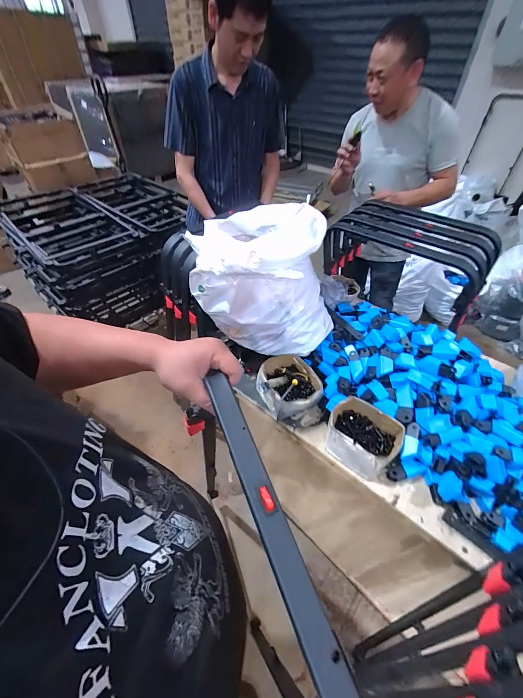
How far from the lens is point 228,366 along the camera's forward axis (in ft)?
1.318

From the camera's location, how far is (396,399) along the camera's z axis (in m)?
0.730

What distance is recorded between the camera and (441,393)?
718 mm

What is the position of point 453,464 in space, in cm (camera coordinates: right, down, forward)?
(41.8, 25.0, 65.8)

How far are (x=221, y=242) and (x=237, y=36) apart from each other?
0.961 metres

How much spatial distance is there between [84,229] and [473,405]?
253.4 cm

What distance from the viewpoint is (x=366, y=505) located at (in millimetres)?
772

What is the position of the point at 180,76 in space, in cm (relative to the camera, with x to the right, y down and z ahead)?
(-31.8, -106.9, 118.9)

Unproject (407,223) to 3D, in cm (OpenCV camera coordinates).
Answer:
(48.2, -41.2, 100.0)

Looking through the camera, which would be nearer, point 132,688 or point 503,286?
point 132,688

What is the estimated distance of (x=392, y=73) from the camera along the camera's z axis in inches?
41.00

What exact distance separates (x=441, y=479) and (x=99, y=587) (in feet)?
2.219

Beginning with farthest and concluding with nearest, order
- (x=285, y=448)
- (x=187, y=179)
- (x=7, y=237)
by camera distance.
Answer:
(x=7, y=237) > (x=187, y=179) > (x=285, y=448)

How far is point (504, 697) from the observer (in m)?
0.364

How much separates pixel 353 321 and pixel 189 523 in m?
0.755

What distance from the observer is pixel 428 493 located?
2.212 feet

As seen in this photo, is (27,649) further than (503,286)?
No

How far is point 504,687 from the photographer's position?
1.204ft

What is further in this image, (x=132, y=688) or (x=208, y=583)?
(x=208, y=583)

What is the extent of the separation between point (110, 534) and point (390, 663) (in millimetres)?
880

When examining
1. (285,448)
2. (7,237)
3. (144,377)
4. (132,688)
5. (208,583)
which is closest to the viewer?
(132,688)

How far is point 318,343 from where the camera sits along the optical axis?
86.7 cm

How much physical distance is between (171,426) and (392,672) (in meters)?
1.173
